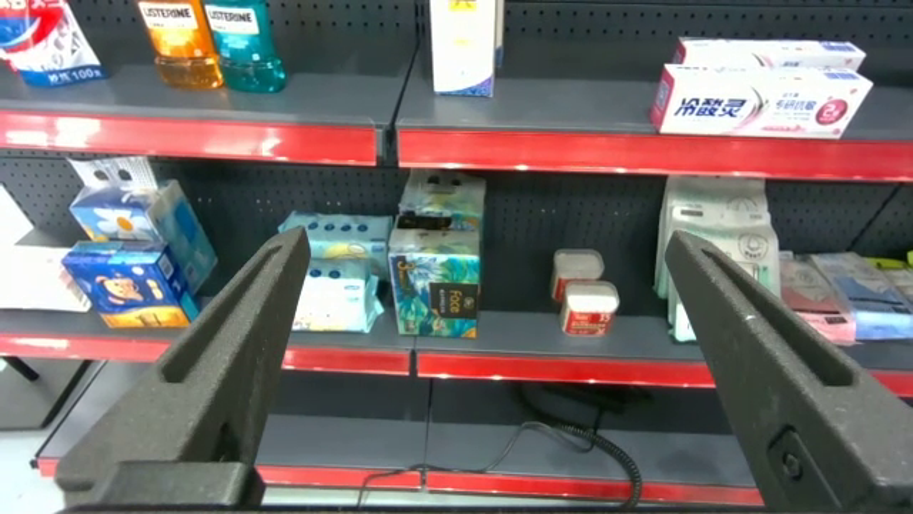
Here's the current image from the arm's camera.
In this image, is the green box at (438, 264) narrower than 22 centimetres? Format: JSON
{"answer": true}

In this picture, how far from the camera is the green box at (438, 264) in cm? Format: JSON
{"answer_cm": 66.8}

